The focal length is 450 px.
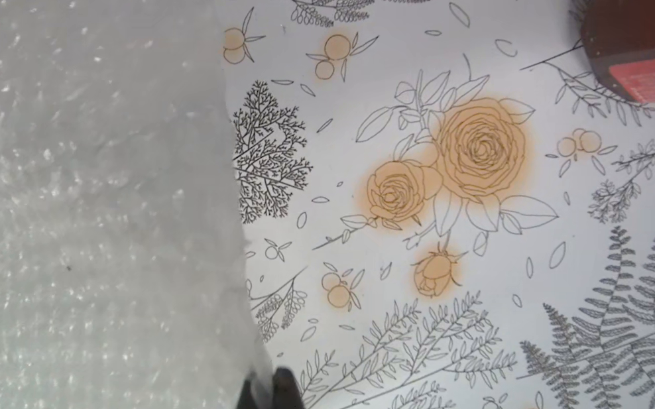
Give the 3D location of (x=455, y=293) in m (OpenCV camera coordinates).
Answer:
(0.057, 0.037, 0.224)

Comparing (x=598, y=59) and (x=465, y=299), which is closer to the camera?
(x=598, y=59)

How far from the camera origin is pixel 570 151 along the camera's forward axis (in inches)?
8.58

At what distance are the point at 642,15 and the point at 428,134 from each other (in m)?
0.084

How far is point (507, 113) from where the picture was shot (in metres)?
0.212

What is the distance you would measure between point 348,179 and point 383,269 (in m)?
0.042

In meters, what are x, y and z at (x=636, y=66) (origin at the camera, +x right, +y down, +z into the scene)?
(0.113, -0.049, 0.179)

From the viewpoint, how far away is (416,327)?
22.5cm

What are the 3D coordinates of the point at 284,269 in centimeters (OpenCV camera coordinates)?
(-2.2, 2.8, 21.4)

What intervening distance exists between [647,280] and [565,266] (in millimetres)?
37

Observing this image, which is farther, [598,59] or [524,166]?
[524,166]

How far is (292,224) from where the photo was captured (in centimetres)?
21.1

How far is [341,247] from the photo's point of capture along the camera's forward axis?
0.705 ft

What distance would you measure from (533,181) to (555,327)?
0.211 ft

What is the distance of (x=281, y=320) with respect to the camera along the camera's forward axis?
0.714 feet

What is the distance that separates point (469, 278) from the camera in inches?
8.81

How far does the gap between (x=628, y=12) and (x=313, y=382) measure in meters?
0.193

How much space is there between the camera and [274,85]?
0.651 ft

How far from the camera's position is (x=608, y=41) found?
0.185m

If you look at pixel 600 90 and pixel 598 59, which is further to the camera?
pixel 600 90

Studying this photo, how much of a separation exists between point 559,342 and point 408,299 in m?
0.072
